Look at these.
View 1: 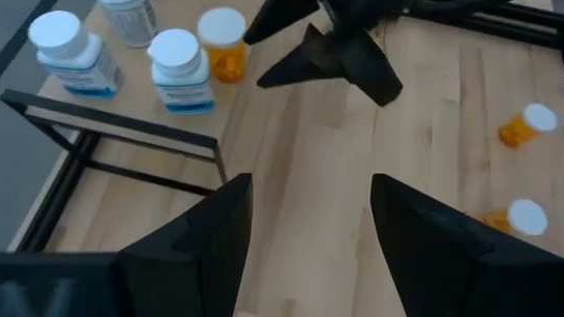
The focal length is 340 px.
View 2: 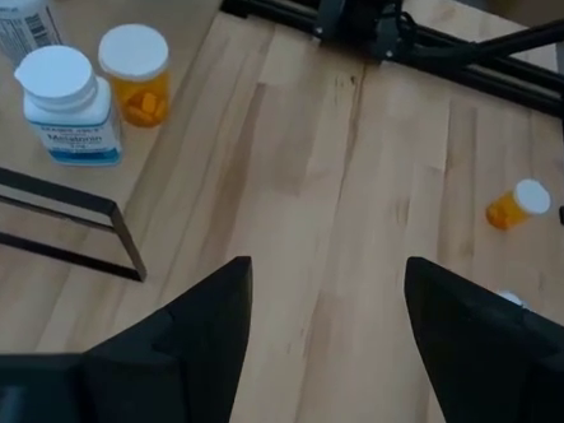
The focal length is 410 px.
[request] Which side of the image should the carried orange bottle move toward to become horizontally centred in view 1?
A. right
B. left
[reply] B.
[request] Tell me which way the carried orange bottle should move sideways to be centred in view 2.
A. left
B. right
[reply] B.
